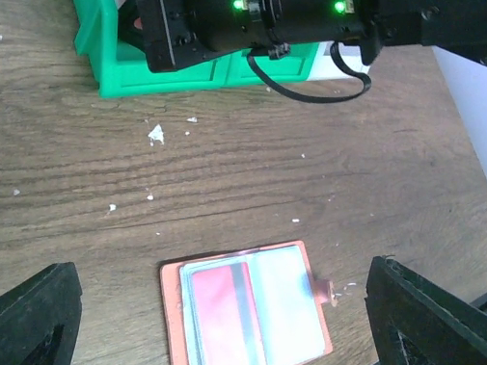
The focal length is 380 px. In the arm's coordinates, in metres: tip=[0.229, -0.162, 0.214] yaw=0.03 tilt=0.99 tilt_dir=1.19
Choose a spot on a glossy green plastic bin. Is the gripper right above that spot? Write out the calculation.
Glossy green plastic bin: at (122, 74)
Spot straight below the gripper: (65, 307)
Offset right in the image ≈ 0.007 m
Offset up in the image ≈ 0.166 m
Image right, in the arm's axes = (cos(yaw), sin(yaw)) = (cos(0.03), sin(0.03)) = (1.000, 0.030)
Image up, in the arm's axes = (-sin(yaw), cos(yaw)) = (-0.030, 1.000)
Move = offset right * image right + offset up * image up = 0.007 * (1.000, 0.030) + 0.166 * (-0.030, 1.000) = (0.002, 0.166) m
New position = tip + move = (0.229, -0.162) + (0.002, 0.166) = (0.231, 0.004) m
Length of the move = sqrt(0.002^2 + 0.166^2) = 0.166 m
Lined up (within 0.02 m)? 0.166 >= 0.02, so no
